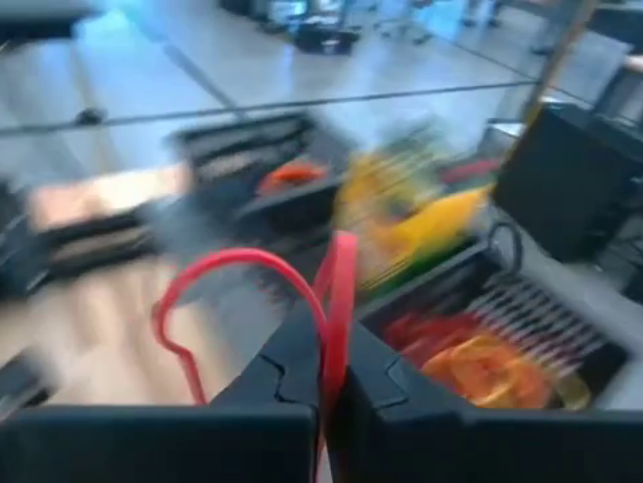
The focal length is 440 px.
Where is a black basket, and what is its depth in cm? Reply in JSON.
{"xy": [469, 282], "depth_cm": 31.8}
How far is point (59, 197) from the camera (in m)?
0.56
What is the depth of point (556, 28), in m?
4.70
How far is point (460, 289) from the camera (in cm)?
31.1
